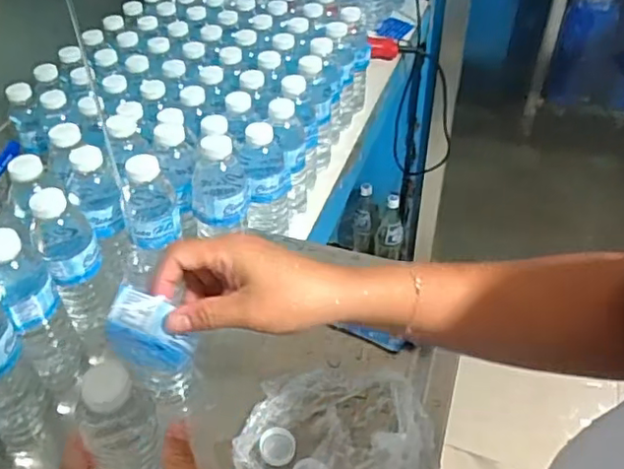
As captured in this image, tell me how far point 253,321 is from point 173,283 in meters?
0.06

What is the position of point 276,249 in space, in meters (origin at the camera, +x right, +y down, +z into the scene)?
(-0.025, 0.010, 0.394)

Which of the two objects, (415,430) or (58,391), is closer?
(415,430)

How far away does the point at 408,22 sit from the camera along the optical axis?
4.238 ft

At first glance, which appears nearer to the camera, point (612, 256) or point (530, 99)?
point (612, 256)

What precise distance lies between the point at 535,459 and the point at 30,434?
120.3 centimetres

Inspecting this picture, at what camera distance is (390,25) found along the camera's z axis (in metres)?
1.26

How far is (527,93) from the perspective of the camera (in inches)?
92.58

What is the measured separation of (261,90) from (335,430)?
16.94 inches

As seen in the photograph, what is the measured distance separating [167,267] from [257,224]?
359 mm

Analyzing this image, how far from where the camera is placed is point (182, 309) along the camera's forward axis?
0.38 meters

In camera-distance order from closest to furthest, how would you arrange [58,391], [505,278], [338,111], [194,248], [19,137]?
[194,248] → [505,278] → [58,391] → [19,137] → [338,111]

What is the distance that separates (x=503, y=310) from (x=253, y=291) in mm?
178

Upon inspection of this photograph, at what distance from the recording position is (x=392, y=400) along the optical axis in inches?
22.35

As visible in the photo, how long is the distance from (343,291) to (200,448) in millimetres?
244

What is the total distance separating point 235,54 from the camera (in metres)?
0.81

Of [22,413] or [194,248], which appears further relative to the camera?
[22,413]

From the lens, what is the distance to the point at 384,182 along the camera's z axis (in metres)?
1.67

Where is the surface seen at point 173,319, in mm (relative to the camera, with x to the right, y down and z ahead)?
(-90, 55, 381)

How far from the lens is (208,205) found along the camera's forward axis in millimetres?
604

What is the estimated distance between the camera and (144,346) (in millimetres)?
380

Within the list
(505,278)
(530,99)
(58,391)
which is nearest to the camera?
(505,278)

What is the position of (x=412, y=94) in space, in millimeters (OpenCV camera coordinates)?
(247, -350, 1504)
